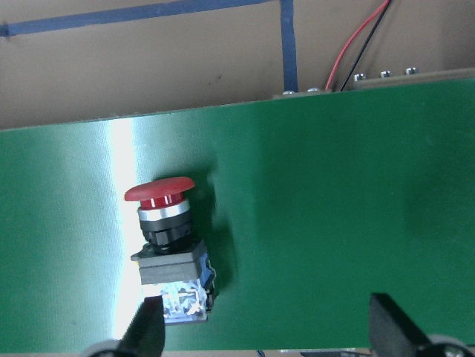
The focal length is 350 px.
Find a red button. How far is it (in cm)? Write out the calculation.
Location: (159, 193)
Opposite edges: (129, 200), (193, 186)
Apparent size = sqrt((193 - 129)**2 + (200 - 186)**2) = 66 px
True size ~ 3.6 cm
Distance from the camera = focal length * true size / apparent size = 350 * 3.6 / 66 = 19.1 cm
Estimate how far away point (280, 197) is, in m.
0.207
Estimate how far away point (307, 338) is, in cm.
20.9
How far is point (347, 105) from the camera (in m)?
0.195
